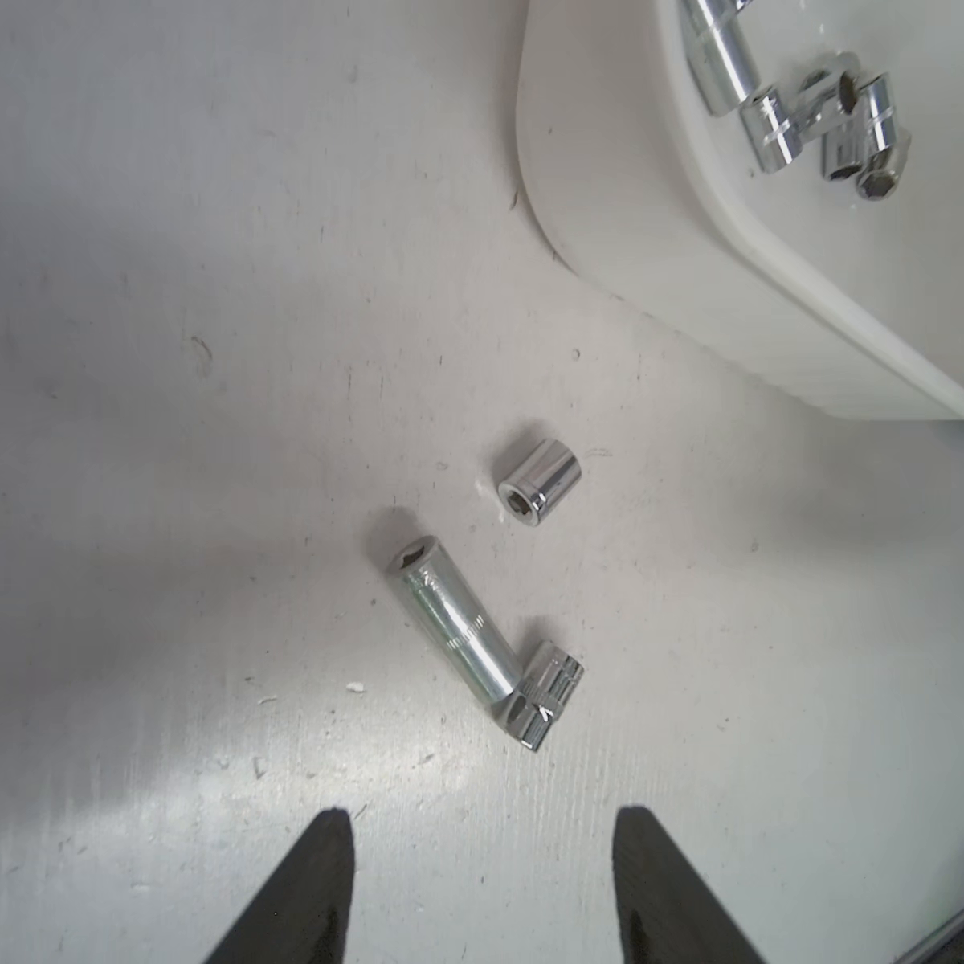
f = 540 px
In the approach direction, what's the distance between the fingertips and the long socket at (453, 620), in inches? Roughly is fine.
2
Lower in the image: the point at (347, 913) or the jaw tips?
the point at (347, 913)
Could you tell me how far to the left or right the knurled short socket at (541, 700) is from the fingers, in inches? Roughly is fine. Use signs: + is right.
1
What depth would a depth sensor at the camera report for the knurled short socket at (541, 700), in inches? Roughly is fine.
7
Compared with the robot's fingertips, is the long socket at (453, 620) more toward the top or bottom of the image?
top
